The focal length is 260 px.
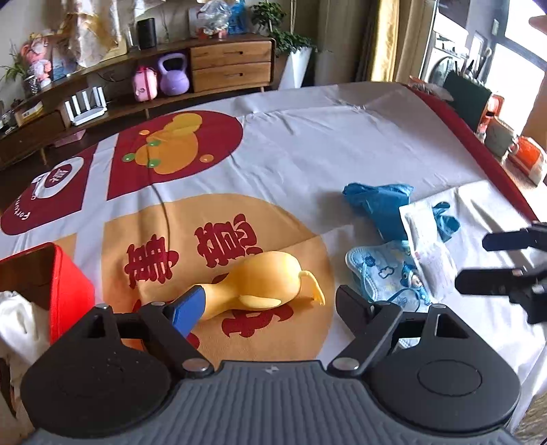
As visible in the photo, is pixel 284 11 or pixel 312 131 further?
pixel 284 11

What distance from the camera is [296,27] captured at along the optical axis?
136.3 cm

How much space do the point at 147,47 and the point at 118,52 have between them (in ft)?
0.640

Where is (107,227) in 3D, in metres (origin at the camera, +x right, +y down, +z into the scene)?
(-0.184, -0.001, 0.248)

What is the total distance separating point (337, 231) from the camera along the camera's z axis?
0.244 m

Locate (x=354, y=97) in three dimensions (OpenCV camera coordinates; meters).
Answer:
(0.189, -0.299, 0.509)

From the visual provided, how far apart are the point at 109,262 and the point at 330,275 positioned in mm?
214

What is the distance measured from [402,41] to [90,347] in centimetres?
195.2

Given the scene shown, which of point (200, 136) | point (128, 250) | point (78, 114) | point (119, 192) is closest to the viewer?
point (128, 250)

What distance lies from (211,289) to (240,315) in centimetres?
3.5

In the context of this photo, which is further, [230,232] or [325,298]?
[230,232]

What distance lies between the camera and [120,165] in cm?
32.4

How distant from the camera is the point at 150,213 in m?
0.262

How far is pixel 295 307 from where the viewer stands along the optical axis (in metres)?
0.202

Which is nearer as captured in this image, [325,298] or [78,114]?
[325,298]

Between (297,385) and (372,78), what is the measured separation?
182.5cm

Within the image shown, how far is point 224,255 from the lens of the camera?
0.233 meters

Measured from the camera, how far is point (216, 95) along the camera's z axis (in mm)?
1502

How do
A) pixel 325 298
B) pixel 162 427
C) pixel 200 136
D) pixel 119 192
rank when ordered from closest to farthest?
pixel 162 427, pixel 325 298, pixel 119 192, pixel 200 136

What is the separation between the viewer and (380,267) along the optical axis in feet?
0.710

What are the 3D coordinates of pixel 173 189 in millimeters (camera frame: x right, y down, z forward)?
(-117, -47, 291)

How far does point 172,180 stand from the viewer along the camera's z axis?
302 mm

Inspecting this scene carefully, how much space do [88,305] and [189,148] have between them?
25.7 cm
